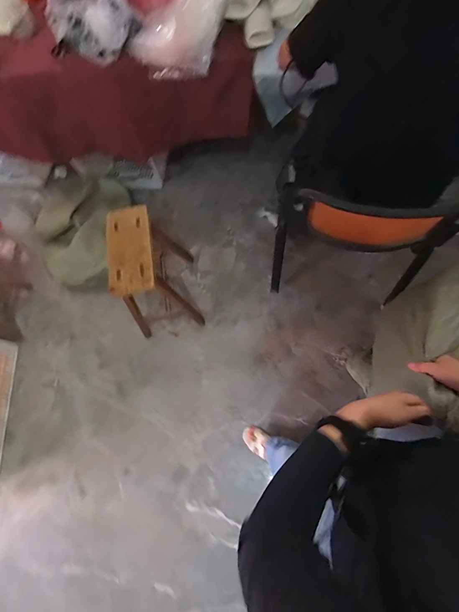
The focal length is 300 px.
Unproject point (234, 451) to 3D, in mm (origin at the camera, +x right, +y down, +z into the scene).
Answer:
(21, 584, 1189)

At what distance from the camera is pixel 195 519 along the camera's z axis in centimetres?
112.8

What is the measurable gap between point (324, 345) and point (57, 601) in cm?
143.4

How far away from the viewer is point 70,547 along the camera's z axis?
45.68 inches

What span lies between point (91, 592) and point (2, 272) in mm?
1475

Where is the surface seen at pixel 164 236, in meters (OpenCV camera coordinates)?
(-0.279, -0.297, 1.269)

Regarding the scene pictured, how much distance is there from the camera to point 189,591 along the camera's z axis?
106.7 centimetres

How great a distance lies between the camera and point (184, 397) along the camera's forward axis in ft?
4.141

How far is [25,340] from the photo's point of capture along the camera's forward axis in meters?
1.380

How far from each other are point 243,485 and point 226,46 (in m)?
1.627

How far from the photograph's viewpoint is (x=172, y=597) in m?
1.068

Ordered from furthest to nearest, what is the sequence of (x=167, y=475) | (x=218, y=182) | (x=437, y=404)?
1. (x=218, y=182)
2. (x=167, y=475)
3. (x=437, y=404)

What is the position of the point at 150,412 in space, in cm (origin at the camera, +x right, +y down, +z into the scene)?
(-33.9, 45.6, 126.7)

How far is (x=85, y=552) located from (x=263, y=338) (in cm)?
110.0

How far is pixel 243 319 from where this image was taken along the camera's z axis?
1.349 metres

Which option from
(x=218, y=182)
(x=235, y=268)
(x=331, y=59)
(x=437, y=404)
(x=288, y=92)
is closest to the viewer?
(x=437, y=404)

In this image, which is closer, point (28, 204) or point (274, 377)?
point (274, 377)

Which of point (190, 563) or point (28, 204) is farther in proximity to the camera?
point (28, 204)

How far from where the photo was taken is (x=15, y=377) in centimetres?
132.2

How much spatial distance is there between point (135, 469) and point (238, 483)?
0.422m

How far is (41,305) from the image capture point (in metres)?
1.421

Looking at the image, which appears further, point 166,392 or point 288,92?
point 166,392

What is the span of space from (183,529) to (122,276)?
0.976 m
